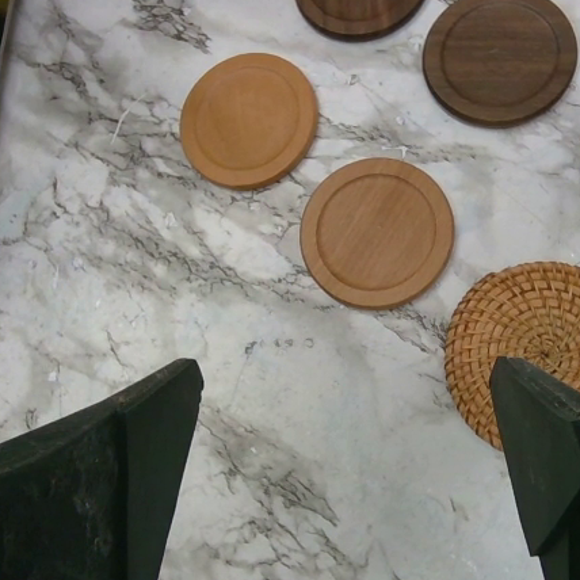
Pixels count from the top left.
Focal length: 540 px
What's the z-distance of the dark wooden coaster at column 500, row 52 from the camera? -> 31.5 cm.
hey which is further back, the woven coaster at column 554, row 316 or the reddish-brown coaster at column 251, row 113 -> The reddish-brown coaster.
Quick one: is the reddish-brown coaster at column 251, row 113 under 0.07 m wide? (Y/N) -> N.
